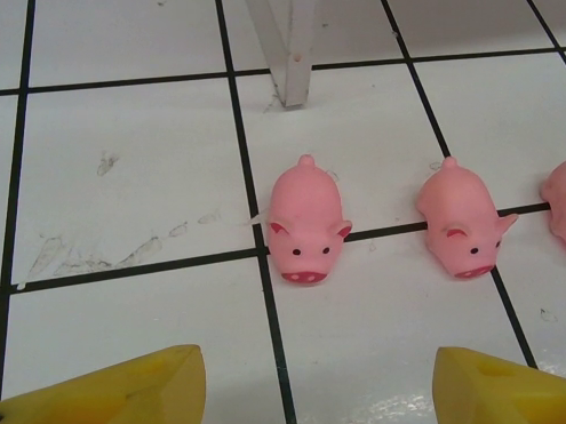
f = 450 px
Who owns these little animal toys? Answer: The photo can't tell me that.
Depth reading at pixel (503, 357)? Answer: About 178mm
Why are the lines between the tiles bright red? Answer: They aren't red; they're dark, nearly black.
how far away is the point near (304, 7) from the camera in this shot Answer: About 174mm
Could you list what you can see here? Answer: Pink toy pigs, a white tiled surface with dark lines, a white leg or post, and yellow gripper fingers.
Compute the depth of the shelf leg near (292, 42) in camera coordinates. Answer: About 188mm
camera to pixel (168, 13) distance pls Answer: About 254mm
